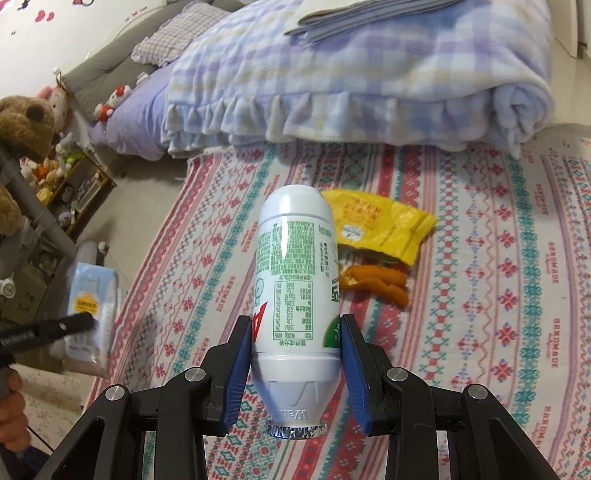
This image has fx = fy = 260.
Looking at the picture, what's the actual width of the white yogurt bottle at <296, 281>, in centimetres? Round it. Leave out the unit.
4
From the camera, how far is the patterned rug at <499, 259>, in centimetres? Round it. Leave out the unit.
19
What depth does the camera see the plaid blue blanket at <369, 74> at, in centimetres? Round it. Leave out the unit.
21
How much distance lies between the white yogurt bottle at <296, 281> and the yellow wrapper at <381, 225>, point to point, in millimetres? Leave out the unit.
148
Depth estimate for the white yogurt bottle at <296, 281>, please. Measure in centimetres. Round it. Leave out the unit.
11
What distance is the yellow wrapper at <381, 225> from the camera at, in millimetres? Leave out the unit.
232
